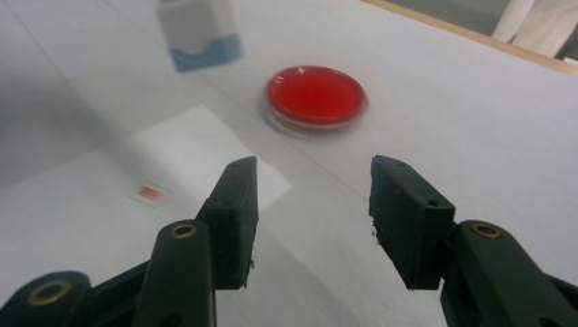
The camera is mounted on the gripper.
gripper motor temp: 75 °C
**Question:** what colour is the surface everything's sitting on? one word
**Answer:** White

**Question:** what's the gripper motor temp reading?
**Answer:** 75 °C

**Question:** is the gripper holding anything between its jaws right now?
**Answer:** No, the jaws are open and empty.

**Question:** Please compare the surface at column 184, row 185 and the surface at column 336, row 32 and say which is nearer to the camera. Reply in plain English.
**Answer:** The surface at column 184, row 185, it seems.

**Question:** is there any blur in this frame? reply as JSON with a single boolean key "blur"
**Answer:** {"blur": true}

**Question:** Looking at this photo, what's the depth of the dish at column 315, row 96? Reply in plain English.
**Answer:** I'd estimate 22.4 centimeters.

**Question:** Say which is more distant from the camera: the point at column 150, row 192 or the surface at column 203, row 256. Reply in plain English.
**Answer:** The point at column 150, row 192, I'd say.

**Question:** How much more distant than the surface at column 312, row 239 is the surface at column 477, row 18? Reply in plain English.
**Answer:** The gap is 120.3 centimeters.

